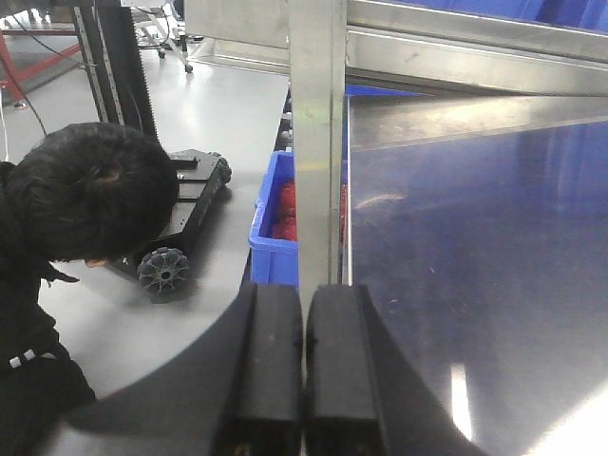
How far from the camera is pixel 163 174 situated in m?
0.598

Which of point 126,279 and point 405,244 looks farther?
point 126,279

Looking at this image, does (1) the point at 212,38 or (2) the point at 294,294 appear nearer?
(2) the point at 294,294

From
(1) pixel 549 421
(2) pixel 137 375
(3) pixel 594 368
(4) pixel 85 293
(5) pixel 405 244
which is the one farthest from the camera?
(4) pixel 85 293

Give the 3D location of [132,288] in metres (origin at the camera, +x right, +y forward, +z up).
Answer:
(-0.485, 1.420, -0.245)

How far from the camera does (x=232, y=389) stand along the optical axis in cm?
7.1

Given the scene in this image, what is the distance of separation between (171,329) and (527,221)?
1.111m

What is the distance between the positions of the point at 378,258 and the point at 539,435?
13.1cm

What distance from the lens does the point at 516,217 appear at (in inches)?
13.61

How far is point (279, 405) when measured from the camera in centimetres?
7.6

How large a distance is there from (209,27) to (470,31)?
31.0 centimetres

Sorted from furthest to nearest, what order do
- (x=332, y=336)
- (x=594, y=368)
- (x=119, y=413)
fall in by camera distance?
(x=594, y=368)
(x=332, y=336)
(x=119, y=413)

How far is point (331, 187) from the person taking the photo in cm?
58.9

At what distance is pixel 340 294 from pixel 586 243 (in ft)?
0.969

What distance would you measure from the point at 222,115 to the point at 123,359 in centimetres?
184.7

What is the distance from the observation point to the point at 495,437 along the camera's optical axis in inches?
7.42

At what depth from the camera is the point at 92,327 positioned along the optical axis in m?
1.287

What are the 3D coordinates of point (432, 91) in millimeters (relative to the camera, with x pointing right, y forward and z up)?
(170, 572, 141)

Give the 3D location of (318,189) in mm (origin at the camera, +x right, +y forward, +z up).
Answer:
(33, 600, 23)

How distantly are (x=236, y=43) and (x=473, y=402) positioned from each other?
507mm

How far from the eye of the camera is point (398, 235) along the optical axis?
32.1cm

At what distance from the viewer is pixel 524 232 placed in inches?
12.94
